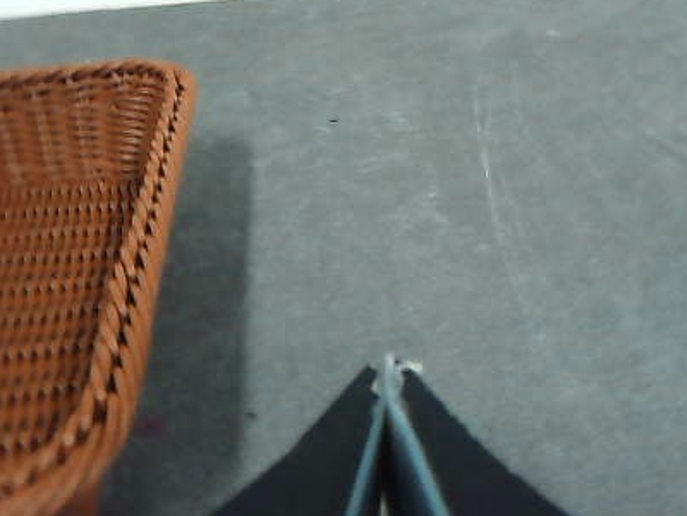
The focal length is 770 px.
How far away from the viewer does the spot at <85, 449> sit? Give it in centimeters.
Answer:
21.6 centimeters
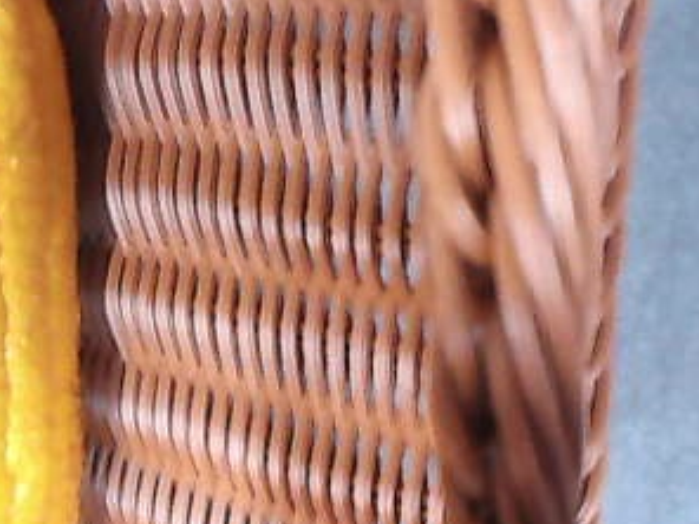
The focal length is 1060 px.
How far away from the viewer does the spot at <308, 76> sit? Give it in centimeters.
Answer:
18.4 centimeters
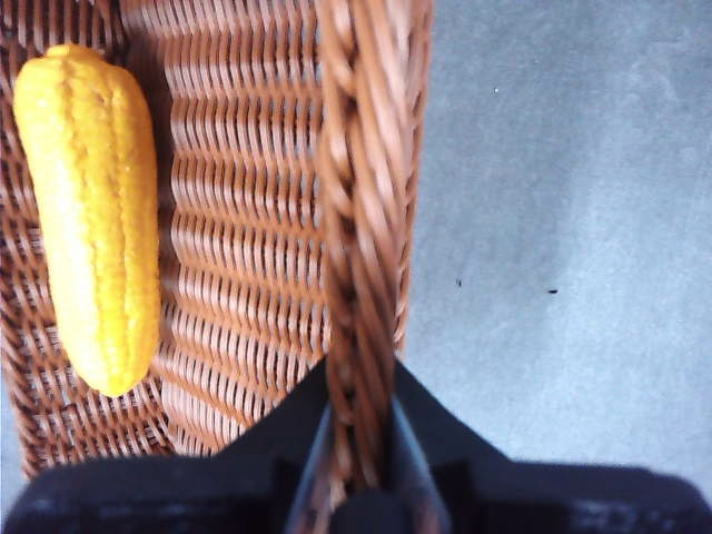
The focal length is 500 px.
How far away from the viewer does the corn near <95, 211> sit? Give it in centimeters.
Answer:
18.8 centimeters
